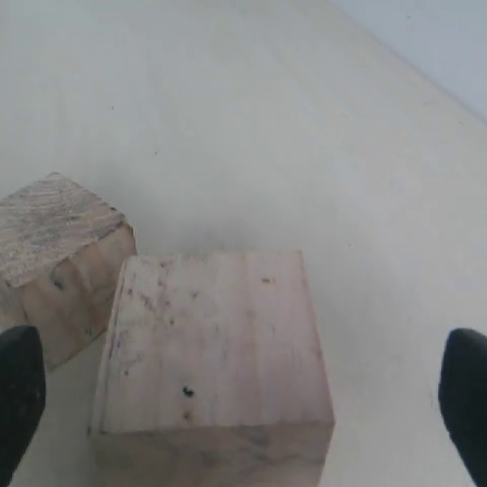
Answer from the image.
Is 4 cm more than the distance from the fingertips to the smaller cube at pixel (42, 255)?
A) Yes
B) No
B) No
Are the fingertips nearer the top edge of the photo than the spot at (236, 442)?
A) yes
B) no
A) yes
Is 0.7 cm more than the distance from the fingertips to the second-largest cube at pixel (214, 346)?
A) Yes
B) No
B) No
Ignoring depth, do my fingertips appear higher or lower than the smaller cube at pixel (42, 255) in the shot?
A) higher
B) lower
B) lower
